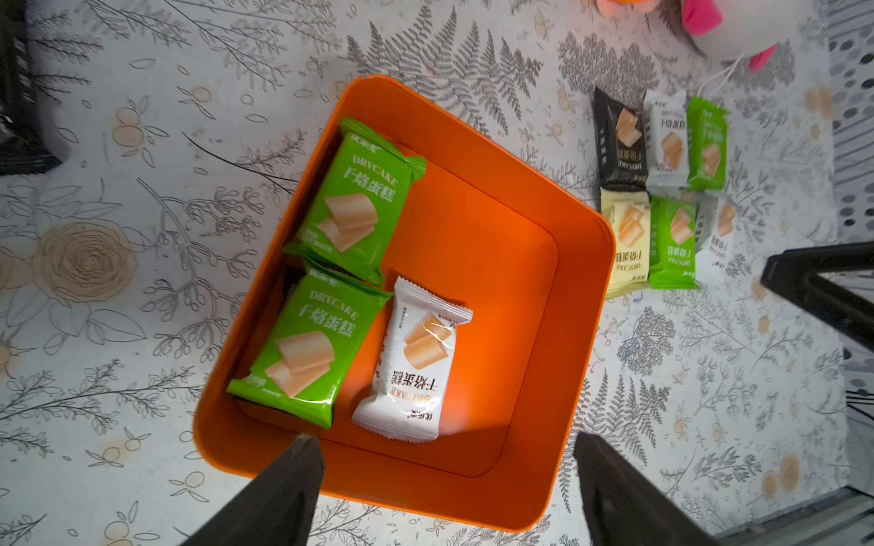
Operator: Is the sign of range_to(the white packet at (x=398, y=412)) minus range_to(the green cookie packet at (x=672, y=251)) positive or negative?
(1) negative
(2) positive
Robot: (1) negative
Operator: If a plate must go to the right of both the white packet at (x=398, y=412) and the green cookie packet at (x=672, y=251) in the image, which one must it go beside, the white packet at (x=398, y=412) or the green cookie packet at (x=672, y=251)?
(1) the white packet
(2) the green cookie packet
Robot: (2) the green cookie packet
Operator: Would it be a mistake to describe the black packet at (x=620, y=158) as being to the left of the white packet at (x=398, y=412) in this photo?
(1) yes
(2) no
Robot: (1) yes
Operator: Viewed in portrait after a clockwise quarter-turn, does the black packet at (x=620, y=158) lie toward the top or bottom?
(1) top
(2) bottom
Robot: (2) bottom
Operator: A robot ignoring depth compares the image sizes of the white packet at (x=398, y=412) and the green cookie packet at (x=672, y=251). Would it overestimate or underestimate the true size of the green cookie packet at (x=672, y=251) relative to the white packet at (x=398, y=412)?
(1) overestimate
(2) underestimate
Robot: (2) underestimate
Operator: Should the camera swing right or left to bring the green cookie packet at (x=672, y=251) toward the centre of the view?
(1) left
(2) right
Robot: (2) right
